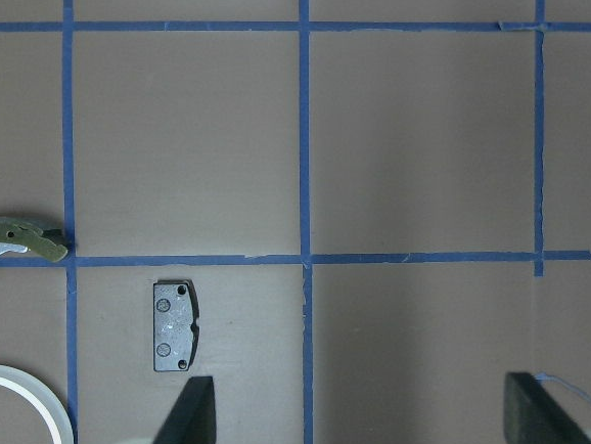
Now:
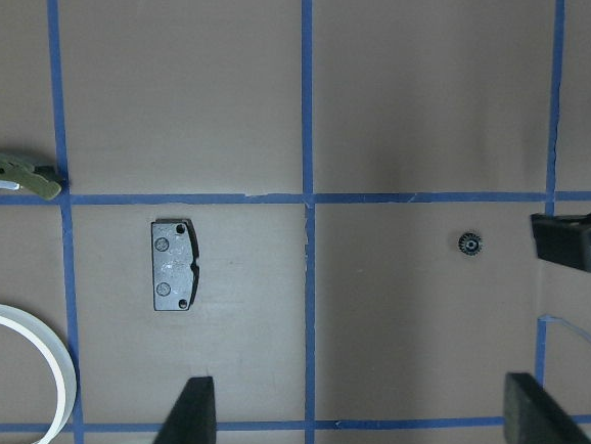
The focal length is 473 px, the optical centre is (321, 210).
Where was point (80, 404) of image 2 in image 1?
out of view
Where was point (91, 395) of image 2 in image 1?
out of view
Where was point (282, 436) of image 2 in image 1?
out of view
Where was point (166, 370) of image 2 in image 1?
hidden
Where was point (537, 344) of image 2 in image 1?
hidden
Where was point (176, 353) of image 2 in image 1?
hidden
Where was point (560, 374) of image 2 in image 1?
hidden
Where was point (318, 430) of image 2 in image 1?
out of view
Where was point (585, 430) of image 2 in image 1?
on the gripper
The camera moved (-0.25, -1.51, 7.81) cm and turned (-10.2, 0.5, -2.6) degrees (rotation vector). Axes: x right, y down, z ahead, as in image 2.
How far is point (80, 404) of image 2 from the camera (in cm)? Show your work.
Match in image 1: out of view, so can't triangulate
Depth ~ 44.2 cm
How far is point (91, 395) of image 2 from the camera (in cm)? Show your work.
Match in image 1: out of view, so can't triangulate
Depth ~ 44.0 cm
